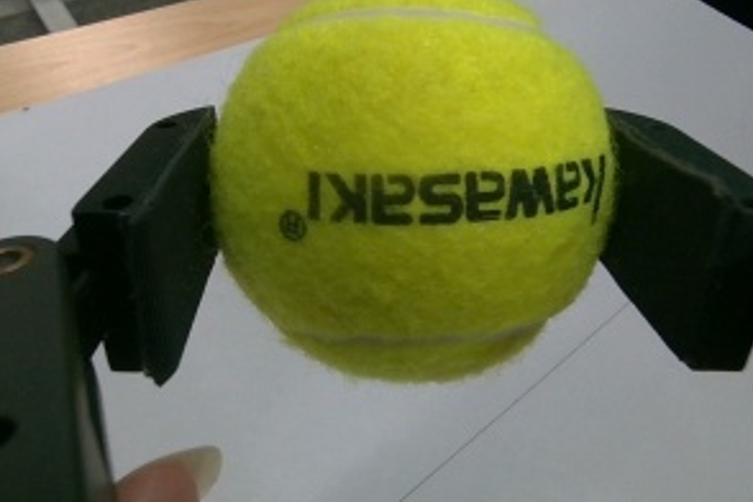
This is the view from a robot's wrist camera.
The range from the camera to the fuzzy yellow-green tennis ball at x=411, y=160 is 2.5 inches.
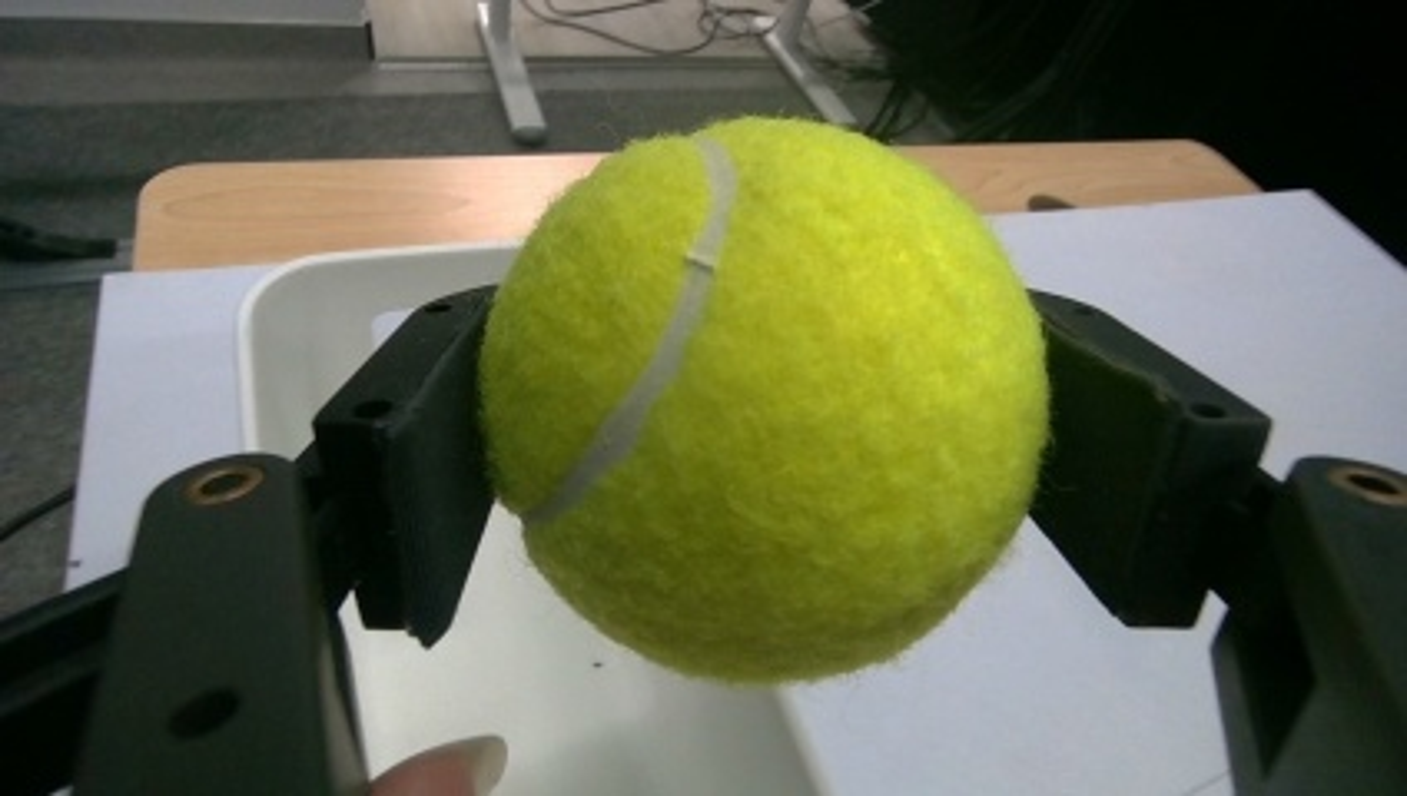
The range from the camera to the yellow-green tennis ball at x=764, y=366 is 2.2 inches.
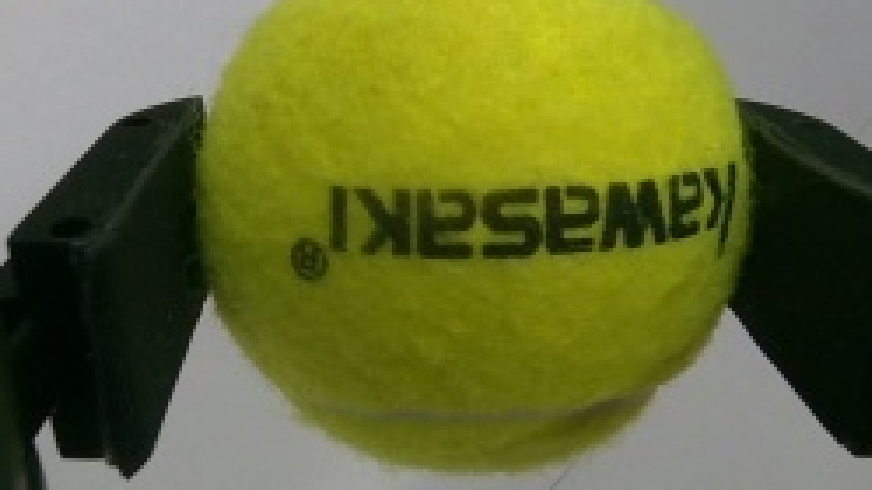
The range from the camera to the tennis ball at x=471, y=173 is 2.4 inches.
